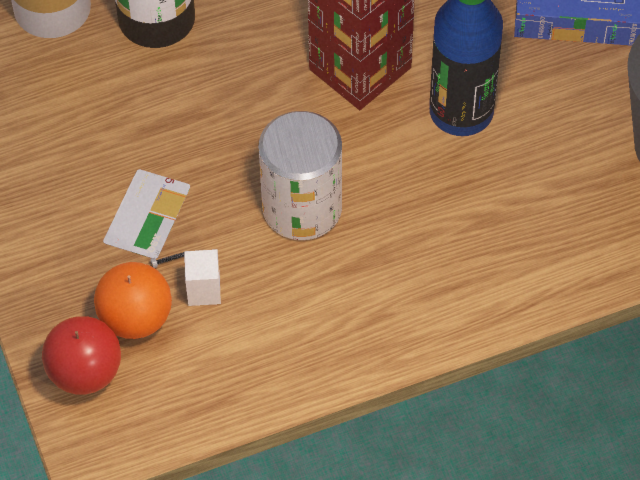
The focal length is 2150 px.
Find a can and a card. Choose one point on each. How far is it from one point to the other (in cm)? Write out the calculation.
Can: pixel (301, 175), depth ≈ 188.4 cm
Card: pixel (147, 214), depth ≈ 199.2 cm
Gap across the image ≈ 14.7 cm
Depth gap = 199.2 − 188.4 = 10.8 cm
Total distance = √(gap across the image² + depth gap²) = √(14.7² + 10.8²) = 18.2 cm
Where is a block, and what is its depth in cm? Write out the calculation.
Position in the image: (202, 277)
Edge pixels: (185, 278), (219, 276)
Apparent size = √((219 − 185)² + (278 − 276)²) = 34 px
Actual size ≈ 3.0 cm
Depth = focal length × actual size / apparent size = 2150 × 3.0 / 34 = 189.7 cm
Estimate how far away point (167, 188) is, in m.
2.01
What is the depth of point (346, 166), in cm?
201.8
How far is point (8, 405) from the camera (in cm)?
279.7
